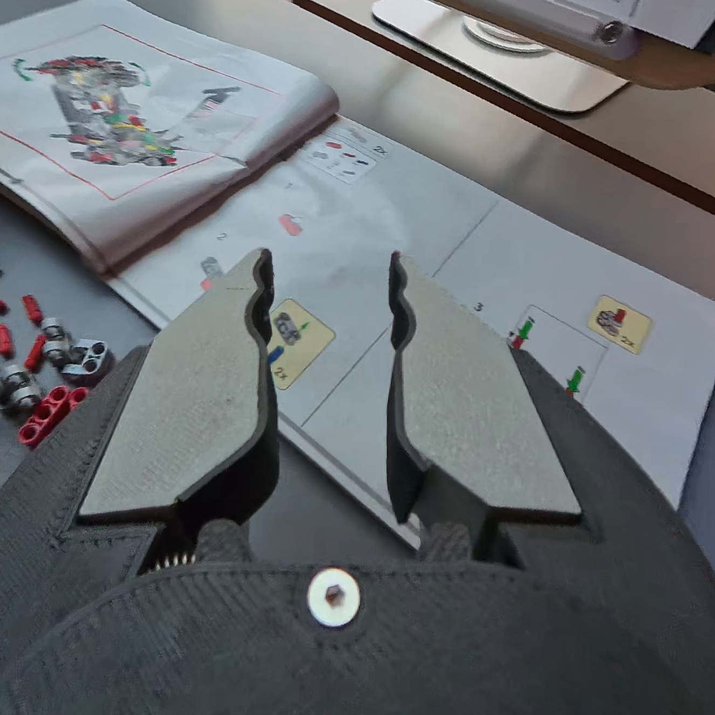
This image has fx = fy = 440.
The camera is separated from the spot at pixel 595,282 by 9.3 inches.
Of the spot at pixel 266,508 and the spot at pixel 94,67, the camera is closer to the spot at pixel 266,508.
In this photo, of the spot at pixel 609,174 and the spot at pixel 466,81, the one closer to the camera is the spot at pixel 609,174.
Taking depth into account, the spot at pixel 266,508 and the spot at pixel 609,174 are 11.8 inches apart.
